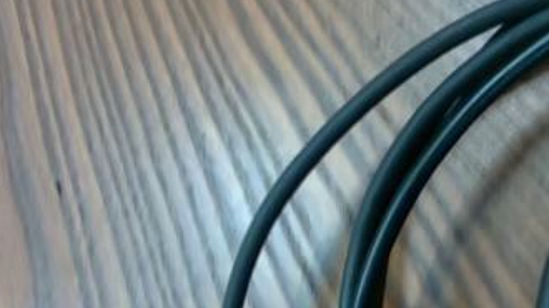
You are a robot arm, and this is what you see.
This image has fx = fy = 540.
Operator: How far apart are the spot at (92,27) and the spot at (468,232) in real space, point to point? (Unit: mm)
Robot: 136 mm
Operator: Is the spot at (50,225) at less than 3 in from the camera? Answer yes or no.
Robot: no
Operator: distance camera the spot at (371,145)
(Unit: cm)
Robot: 10.9 cm
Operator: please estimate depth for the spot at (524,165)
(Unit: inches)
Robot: 3.5 in
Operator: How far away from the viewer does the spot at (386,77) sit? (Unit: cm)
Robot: 10.0 cm
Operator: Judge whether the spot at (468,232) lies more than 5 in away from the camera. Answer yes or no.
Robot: no
